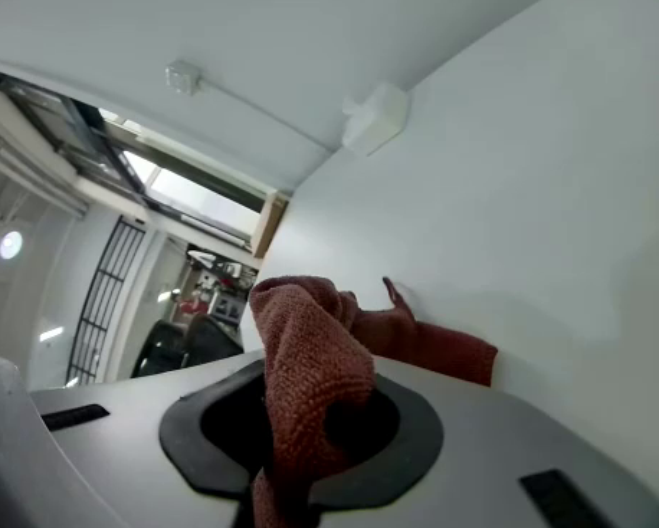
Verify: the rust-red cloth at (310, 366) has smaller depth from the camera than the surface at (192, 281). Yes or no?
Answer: yes
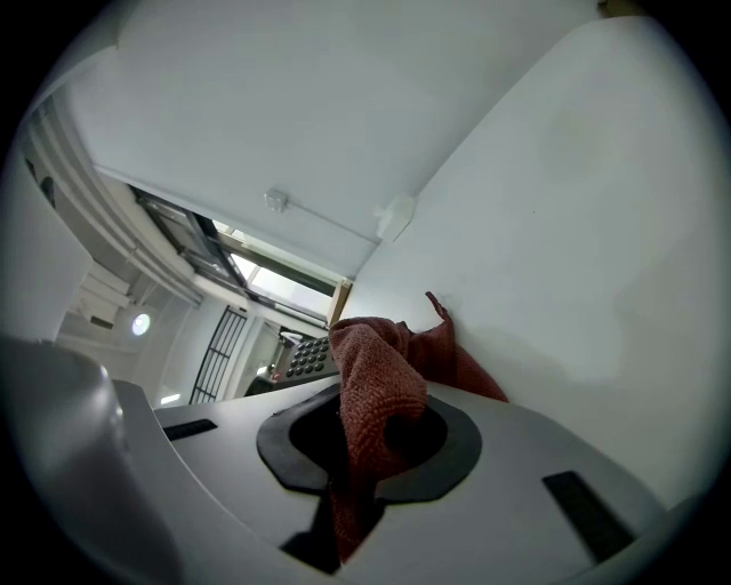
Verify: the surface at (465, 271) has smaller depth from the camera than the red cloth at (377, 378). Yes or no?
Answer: no
